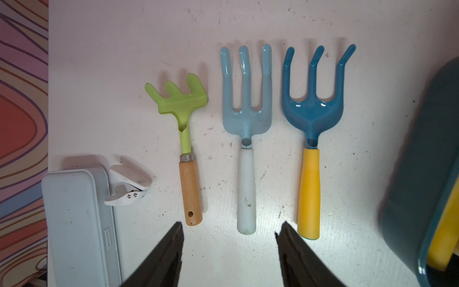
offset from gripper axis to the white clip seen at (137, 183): 0.13 m to the left, 0.06 m down
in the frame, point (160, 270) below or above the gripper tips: below
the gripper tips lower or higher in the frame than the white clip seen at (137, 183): lower
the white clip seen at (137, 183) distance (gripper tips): 0.18 m
